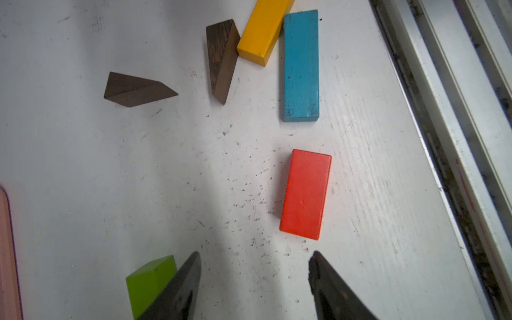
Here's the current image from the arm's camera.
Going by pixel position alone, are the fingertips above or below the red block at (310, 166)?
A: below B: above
A
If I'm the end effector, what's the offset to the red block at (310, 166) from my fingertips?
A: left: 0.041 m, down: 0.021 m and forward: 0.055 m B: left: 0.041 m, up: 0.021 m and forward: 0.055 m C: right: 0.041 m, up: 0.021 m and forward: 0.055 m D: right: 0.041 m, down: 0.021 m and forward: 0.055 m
C
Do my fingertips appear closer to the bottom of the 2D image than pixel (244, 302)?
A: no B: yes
A
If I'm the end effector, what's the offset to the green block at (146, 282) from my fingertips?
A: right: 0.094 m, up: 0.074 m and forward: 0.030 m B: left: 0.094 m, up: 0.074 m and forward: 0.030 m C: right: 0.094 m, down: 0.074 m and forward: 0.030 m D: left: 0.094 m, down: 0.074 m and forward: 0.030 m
D
